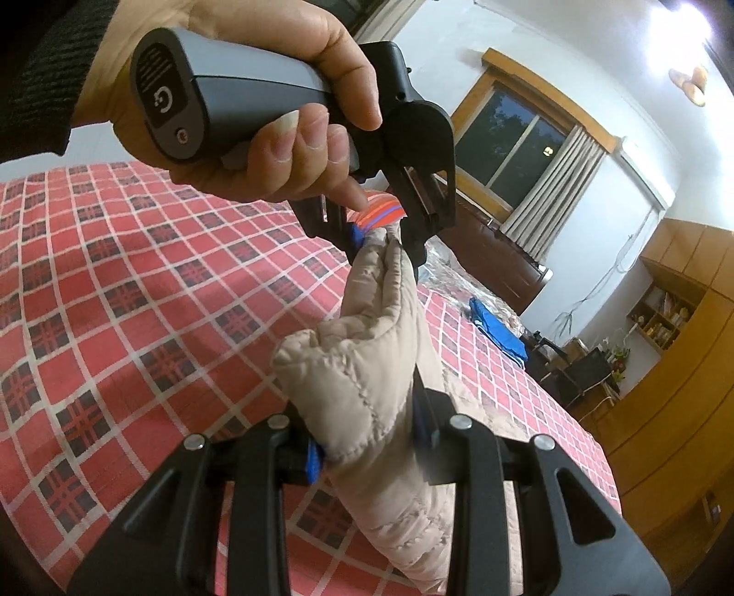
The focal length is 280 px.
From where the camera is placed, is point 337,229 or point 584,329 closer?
point 337,229

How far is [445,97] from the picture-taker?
2.24 metres

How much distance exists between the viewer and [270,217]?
49.2 cm

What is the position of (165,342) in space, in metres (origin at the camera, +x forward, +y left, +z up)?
(0.197, 0.178, -0.036)

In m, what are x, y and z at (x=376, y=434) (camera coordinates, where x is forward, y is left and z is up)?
(0.083, -0.002, -0.043)

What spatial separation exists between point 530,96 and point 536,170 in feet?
2.60

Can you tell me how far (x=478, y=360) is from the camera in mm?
510

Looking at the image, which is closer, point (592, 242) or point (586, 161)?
point (586, 161)

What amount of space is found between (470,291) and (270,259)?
1912 mm

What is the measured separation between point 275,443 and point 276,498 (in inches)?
0.75

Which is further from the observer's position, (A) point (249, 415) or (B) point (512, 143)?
(B) point (512, 143)

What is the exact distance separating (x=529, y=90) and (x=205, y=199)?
3030 millimetres

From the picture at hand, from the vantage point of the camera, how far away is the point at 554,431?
1.508 feet

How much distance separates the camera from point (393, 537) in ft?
0.28

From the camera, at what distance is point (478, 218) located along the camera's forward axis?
2.48m

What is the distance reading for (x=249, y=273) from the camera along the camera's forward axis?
1.104 ft

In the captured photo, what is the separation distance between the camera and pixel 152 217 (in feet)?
0.97

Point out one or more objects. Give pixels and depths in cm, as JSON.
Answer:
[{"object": "red checked bed", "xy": [138, 284], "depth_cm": 21.6}, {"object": "beige quilted garment", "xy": [367, 349], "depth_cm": 8.8}]
